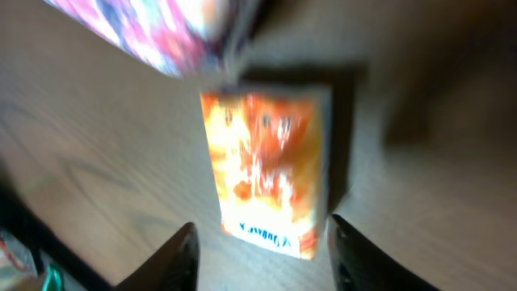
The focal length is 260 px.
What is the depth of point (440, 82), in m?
0.092
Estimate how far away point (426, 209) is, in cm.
11.1
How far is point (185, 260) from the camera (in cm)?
8.0
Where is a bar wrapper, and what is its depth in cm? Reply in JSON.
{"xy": [268, 122], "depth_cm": 9.4}
